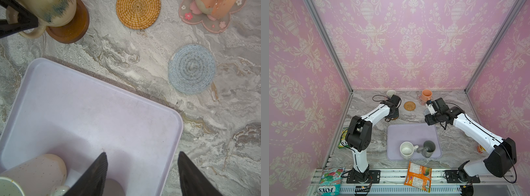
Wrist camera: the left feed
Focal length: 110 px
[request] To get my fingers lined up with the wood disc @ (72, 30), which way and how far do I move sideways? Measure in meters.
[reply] Left 0.167 meters.
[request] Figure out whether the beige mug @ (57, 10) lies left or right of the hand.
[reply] Left.
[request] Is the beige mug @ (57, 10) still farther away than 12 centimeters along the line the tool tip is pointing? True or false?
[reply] True.
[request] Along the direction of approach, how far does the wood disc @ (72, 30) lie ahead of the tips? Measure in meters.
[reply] Approx. 0.237 meters.
